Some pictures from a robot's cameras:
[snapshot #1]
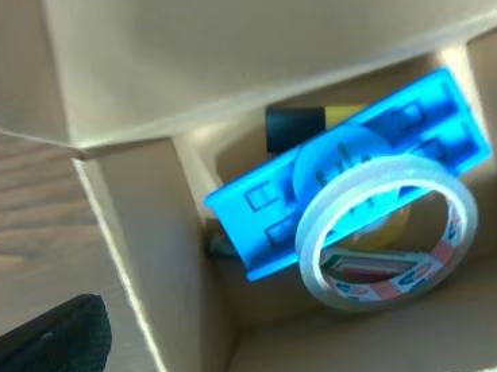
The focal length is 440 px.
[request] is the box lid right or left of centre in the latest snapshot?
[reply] left
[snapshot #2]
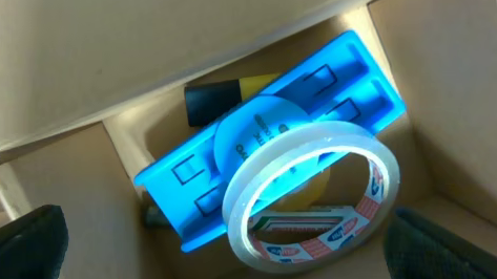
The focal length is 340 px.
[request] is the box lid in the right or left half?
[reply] left
